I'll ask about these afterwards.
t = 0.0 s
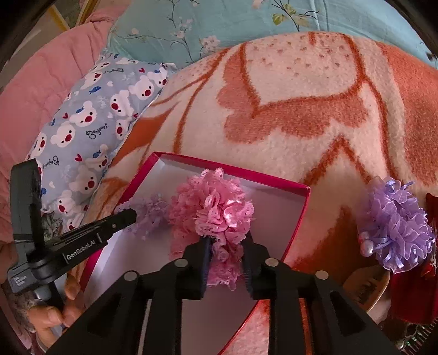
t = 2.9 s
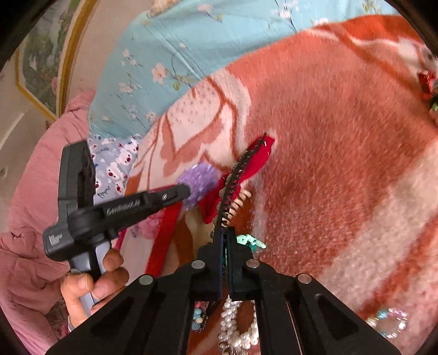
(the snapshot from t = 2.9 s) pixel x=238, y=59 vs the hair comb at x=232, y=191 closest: The hair comb at x=232, y=191.
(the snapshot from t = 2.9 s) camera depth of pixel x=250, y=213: 20.4 cm.
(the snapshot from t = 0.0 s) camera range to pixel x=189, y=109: 28.1 cm.
